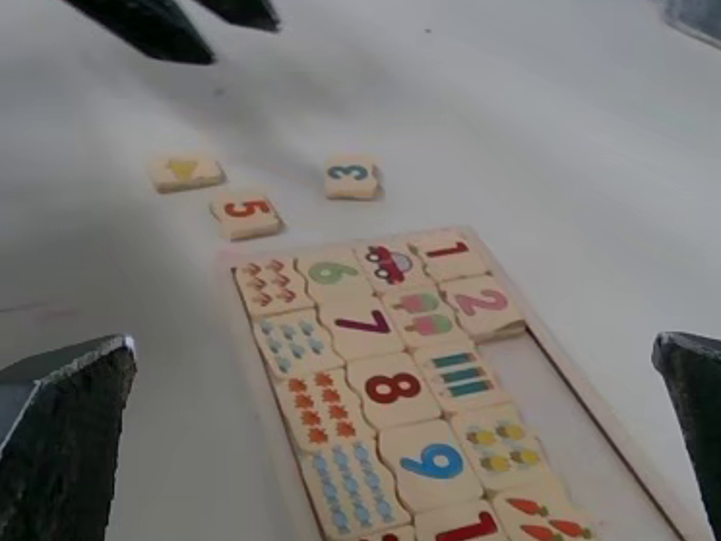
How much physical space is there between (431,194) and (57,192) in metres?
0.193

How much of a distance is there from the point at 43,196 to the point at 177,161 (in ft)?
0.234

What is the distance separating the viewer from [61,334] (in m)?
0.297

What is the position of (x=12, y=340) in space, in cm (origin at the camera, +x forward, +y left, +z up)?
(29.2, 13.9, -2.8)

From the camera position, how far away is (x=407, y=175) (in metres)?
0.417

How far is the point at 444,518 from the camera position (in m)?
0.237

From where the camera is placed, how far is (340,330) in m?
0.306

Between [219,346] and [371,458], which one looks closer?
[371,458]

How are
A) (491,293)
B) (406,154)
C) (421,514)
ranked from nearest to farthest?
1. (421,514)
2. (491,293)
3. (406,154)

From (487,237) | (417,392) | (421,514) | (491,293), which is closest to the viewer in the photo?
(421,514)

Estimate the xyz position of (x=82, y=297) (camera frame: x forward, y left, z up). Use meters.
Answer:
(0.316, 0.119, -0.012)

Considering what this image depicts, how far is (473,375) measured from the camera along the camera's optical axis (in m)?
0.291

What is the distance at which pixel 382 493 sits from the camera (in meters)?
0.243

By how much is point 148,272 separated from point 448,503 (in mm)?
171

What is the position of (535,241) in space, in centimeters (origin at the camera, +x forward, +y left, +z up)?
(37.3, -8.5, 1.4)

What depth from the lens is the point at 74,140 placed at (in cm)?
42.3

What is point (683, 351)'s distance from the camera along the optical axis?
0.309 feet

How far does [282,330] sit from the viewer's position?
0.998 ft

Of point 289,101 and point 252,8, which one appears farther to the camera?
point 289,101

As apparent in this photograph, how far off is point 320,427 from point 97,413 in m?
0.182

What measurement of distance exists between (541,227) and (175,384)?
7.96 inches

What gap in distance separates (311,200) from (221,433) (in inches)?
6.32

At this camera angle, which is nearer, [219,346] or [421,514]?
[421,514]
